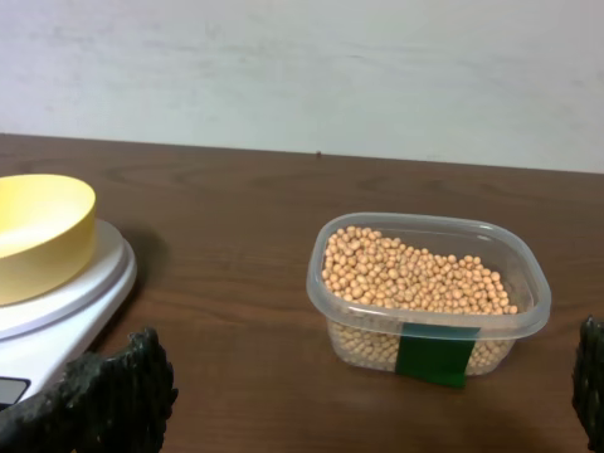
Which way should the camera turn, right or left, for the bowl at (29,212) to leave the frame before whatever is at the centre of the current view does?
Answer: right
Would a gripper starting at the left edge of the image have more or less risk of hitting the bowl at (29,212) than one at the right edge?
Answer: more
